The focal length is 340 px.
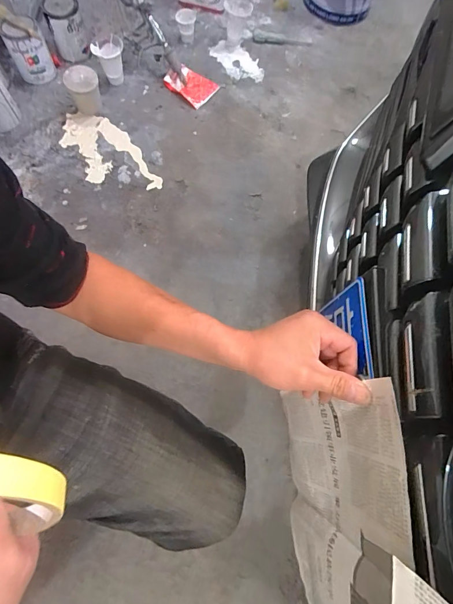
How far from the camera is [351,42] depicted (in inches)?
54.04

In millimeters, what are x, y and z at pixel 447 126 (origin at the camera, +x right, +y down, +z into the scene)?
(206, -164, 316)

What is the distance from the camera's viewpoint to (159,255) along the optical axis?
3.108 feet

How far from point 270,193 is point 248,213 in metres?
0.101

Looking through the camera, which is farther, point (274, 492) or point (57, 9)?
point (57, 9)

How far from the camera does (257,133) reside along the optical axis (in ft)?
3.656

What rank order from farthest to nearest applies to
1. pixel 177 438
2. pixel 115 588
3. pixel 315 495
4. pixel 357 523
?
pixel 115 588
pixel 177 438
pixel 315 495
pixel 357 523

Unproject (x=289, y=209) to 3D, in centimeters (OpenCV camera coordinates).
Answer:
(18.9, -27.5, 101.1)

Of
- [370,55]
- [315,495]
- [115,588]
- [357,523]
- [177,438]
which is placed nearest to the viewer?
[357,523]

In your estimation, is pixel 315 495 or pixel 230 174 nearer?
pixel 315 495

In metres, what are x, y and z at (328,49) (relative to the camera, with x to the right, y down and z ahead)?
(0.385, -0.953, 1.280)

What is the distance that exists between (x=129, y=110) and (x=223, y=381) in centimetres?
90.0

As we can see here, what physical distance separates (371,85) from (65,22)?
1.035 meters

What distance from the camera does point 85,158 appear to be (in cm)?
102.4

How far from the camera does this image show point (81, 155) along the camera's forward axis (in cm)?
102.4

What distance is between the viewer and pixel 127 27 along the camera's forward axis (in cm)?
115.5

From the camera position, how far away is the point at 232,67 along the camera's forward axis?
120.4 centimetres

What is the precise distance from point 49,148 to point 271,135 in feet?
2.285

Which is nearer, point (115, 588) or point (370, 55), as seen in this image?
point (115, 588)

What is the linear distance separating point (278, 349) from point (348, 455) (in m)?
0.140

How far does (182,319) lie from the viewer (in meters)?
0.389

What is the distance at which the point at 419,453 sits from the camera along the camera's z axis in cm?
26.4

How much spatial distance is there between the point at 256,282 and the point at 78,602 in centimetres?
80.1
